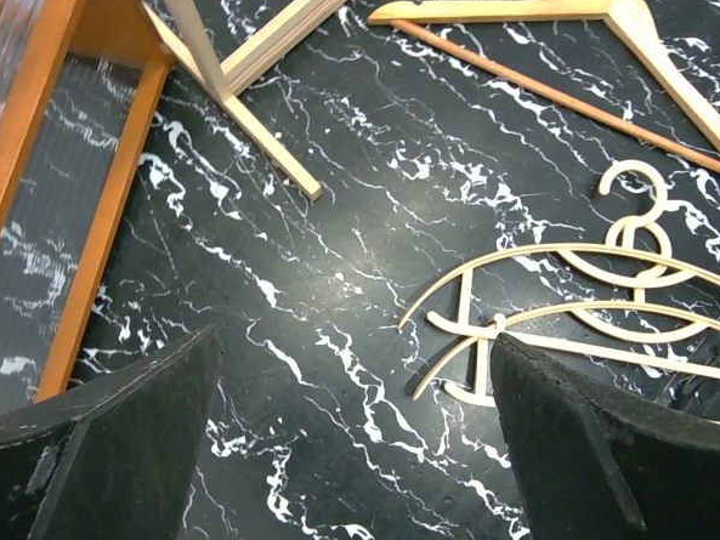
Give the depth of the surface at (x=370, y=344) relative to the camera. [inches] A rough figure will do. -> Around 18 inches.
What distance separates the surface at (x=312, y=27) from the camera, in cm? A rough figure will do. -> Estimated at 49 centimeters.
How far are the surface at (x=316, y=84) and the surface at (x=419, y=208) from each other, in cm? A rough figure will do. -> Just about 16 centimeters.
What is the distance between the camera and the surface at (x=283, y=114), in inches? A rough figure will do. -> The camera is 19 inches from the surface at (x=283, y=114).
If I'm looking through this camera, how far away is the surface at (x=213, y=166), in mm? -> 466 millimeters or so.
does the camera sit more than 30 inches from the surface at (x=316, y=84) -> No
